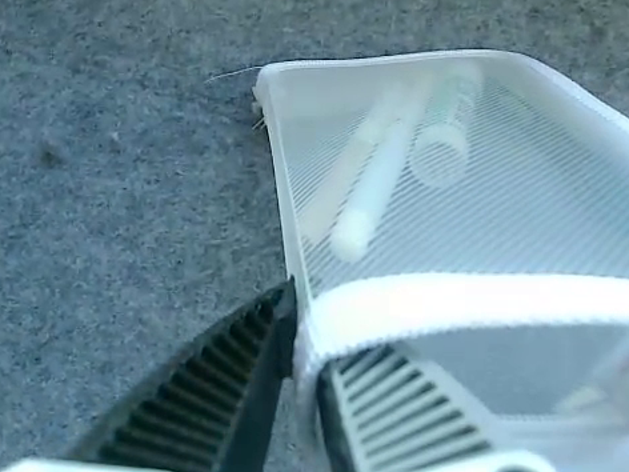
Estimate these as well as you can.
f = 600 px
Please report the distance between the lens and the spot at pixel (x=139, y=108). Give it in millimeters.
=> approximately 295 millimeters
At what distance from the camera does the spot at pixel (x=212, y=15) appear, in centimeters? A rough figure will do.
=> approximately 30 centimeters
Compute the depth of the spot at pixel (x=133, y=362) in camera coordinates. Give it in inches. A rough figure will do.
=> approximately 11 inches
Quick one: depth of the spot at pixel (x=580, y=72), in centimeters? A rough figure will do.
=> approximately 29 centimeters
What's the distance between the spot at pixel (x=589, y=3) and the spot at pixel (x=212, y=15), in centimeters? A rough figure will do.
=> approximately 19 centimeters
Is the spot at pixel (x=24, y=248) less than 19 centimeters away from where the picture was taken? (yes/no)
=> no
